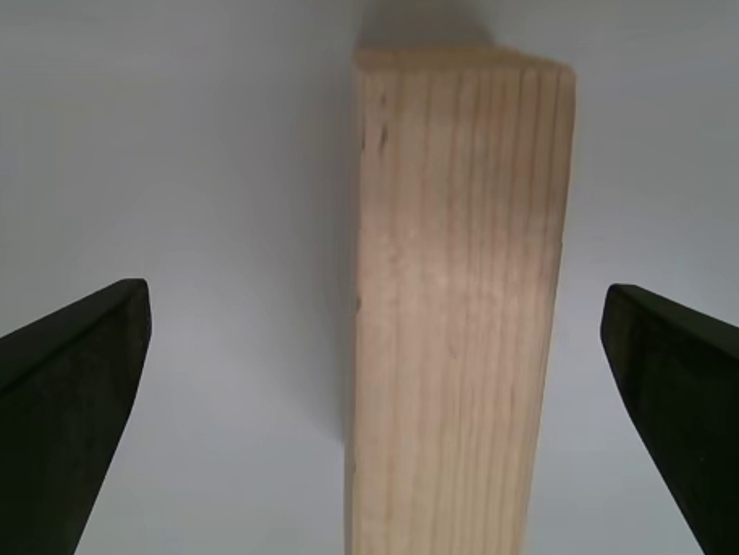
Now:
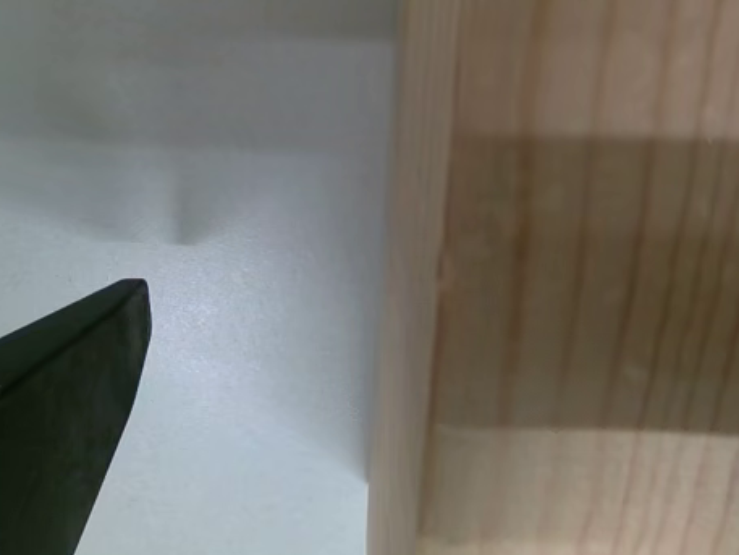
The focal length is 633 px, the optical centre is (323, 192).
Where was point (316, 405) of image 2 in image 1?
[305, 379]
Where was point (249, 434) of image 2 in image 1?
[256, 403]
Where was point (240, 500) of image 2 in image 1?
[247, 459]
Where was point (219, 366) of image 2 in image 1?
[235, 349]
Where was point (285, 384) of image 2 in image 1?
[282, 362]
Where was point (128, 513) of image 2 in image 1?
[162, 471]
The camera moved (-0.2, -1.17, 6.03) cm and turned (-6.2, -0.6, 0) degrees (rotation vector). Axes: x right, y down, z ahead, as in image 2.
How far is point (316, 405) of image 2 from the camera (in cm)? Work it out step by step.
Same point in image 1: (305, 379)
Lens distortion: small
Corrected for the turn = (305, 379) rotated by (6.2, 0.6, 0) degrees = (312, 307)
Disparity in y = 307 − 405 = -98 px
Pixels from centre = 307 − 192 = 115 px
Depth = (focal length × move down − pixels from centre × move ahead) ÷ disparity = (633 × (-1.17) − 115 × 6.03) ÷ (-98) = (-740.61 − 693.45) ÷ (-98) = -1434.06 ÷ (-98) = 14.6 cm
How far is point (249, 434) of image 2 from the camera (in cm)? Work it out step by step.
Same point in image 1: (256, 403)
Lens distortion: small
Corrected for the turn = (256, 403) rotated by (6.2, 0.6, 0) degrees = (265, 329)
Disparity in y = 329 − 434 = -105 px
Pixels from centre = 329 − 192 = 137 px
Depth = (focal length × move down − pixels from centre × move ahead) ÷ disparity = (633 × (-1.17) − 137 × 6.03) ÷ (-105) = (-740.61 − 826.11) ÷ (-105) = -1566.72 ÷ (-105) = 14.9 cm
